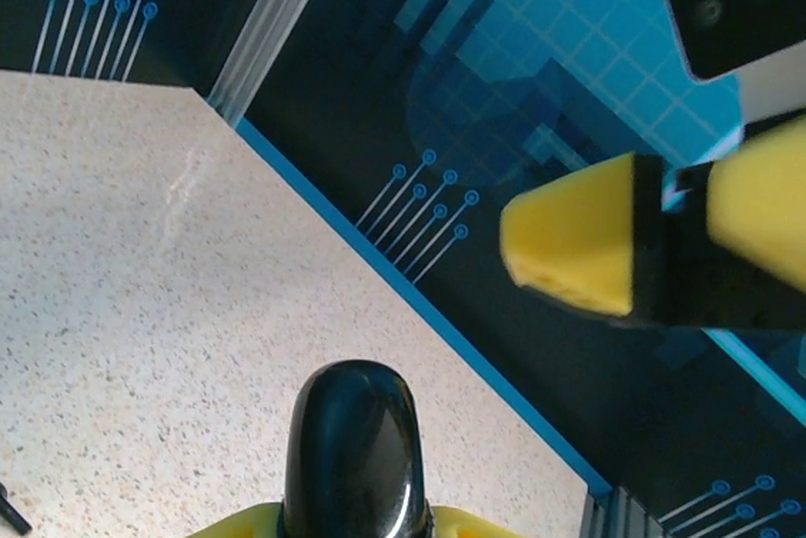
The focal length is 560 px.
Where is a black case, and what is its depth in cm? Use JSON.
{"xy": [354, 494], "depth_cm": 7.4}
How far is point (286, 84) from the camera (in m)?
0.75
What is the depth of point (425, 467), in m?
0.49
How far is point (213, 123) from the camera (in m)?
0.70
